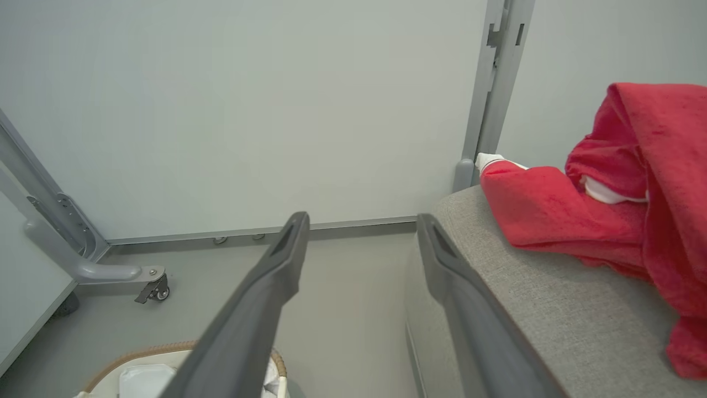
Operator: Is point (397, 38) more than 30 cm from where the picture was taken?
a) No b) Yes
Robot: b
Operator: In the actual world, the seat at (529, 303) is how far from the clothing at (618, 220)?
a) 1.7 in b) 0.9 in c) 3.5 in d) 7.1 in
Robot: c
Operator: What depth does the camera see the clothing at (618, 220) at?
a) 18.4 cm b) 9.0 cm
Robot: a
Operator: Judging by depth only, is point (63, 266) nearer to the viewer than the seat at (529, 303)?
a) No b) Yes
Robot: a
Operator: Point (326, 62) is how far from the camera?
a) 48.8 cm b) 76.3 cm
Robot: a
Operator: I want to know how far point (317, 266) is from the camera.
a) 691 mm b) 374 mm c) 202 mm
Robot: a
